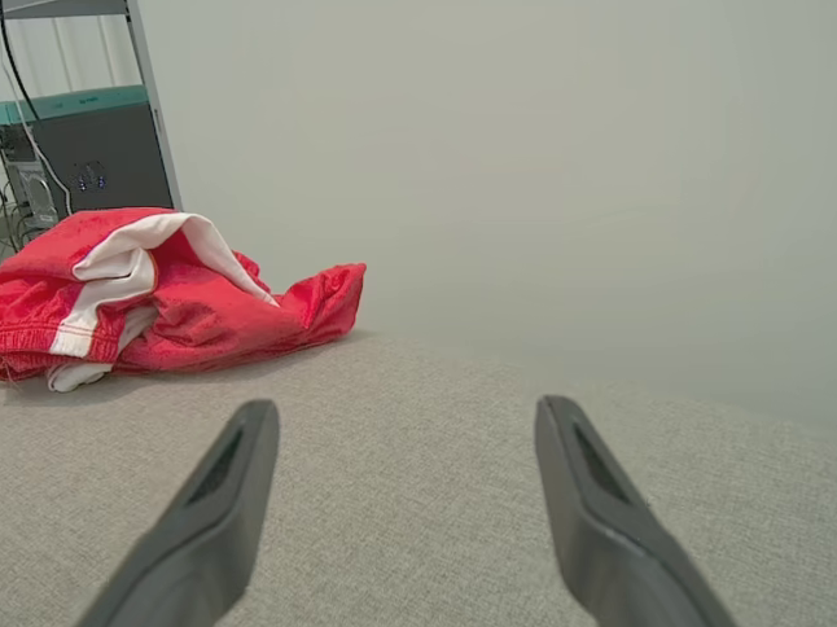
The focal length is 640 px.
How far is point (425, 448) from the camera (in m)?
0.327
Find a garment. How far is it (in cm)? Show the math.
Location: (123, 294)
Edge pixels: (157, 209), (180, 369)
Size in the image = √((180 − 157)² + (369 − 209)²) = 162 px
Actual size ≈ 10.3 cm
Distance = focal length × actual size ÷ size in the image = 640 × 10.3 ÷ 162 = 40.7 cm
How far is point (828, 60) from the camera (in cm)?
47.9
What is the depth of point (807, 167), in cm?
51.2
